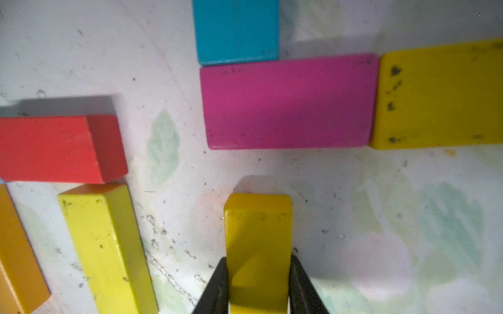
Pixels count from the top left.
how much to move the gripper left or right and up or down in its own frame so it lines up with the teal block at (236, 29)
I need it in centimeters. 0.6cm left; 9.8cm up
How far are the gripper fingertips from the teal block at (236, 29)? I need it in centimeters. 9.9cm
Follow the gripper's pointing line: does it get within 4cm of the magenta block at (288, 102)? no
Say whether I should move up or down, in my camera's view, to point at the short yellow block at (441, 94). up
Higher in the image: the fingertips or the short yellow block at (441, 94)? the short yellow block at (441, 94)
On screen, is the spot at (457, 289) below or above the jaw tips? below
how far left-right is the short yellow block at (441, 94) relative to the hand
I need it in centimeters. 5.8cm right
